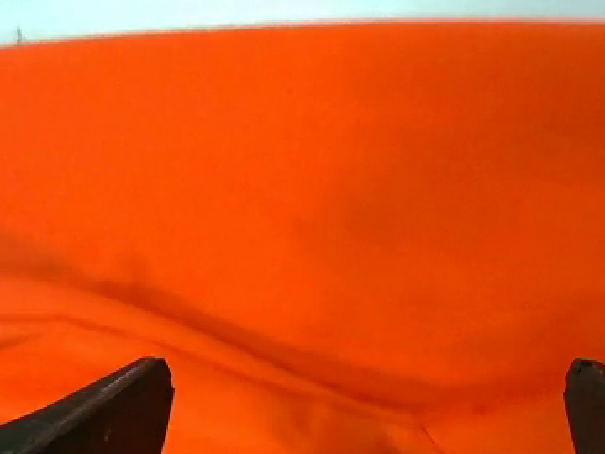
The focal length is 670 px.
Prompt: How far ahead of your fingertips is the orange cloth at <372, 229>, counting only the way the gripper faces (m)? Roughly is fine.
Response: Ignoring sideways offset, the orange cloth at <372, 229> is ahead of the fingertips along the gripper's axis by 0.07 m.

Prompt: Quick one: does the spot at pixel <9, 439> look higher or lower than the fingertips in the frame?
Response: In the frame, the spot at pixel <9, 439> appears lower than the fingertips.

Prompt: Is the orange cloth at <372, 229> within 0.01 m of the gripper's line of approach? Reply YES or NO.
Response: NO

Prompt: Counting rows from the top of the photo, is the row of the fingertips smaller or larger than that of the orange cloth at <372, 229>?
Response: The row number is larger for the fingertips.

